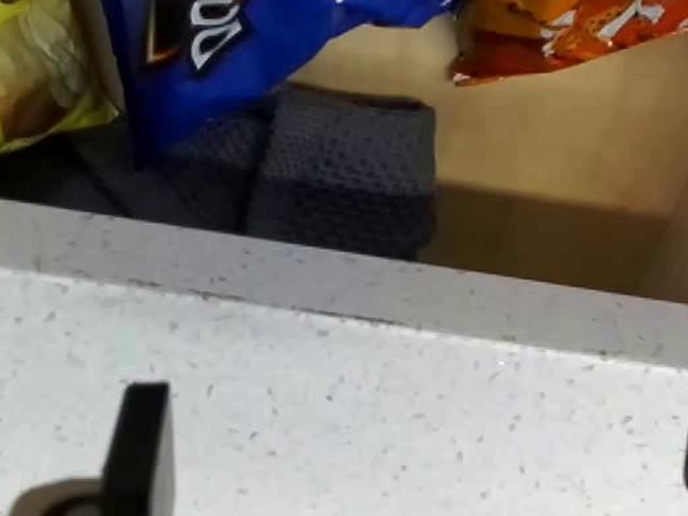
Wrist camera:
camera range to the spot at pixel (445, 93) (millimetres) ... 380
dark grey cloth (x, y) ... (336, 164)
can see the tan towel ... No.
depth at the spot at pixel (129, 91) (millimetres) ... 312
